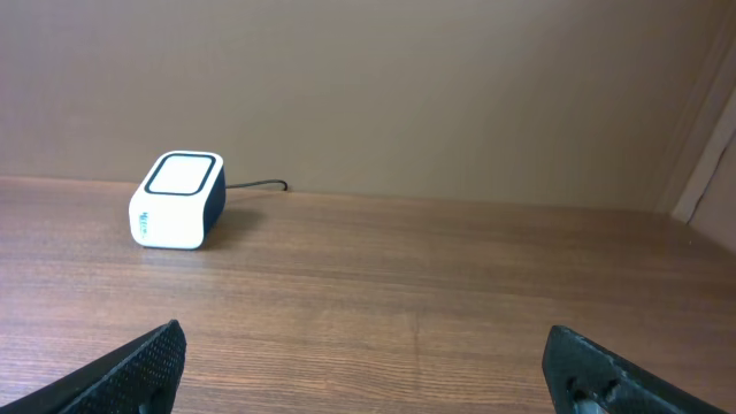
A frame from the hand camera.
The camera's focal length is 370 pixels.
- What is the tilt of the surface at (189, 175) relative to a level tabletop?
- 19 deg.
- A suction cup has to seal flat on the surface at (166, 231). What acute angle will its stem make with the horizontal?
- 2 deg.
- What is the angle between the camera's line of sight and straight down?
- 64 deg.
